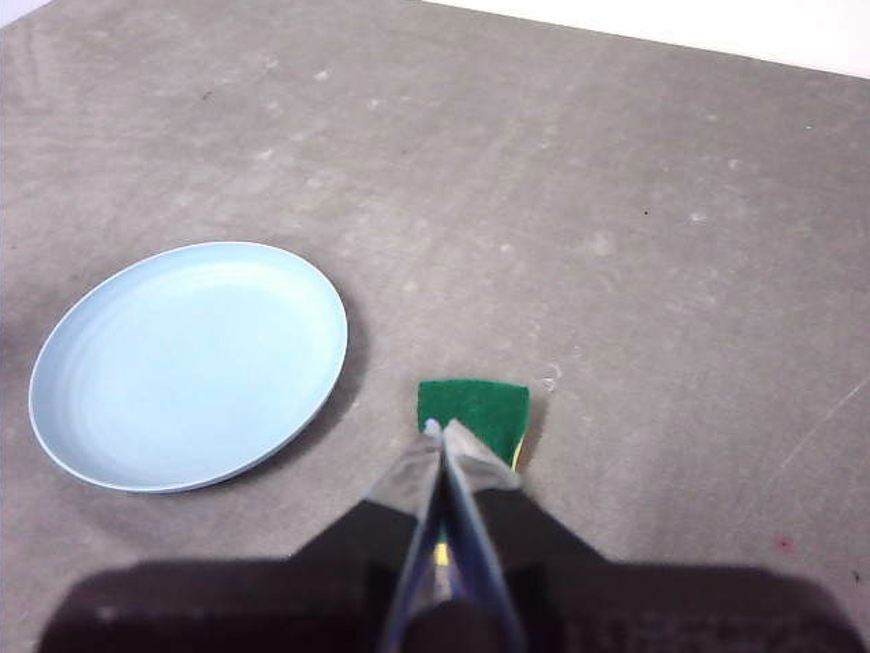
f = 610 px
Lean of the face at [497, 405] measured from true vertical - 79°
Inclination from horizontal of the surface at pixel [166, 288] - 22°
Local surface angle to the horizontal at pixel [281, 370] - 2°
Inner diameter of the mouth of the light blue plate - 19 centimeters
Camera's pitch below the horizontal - 51°
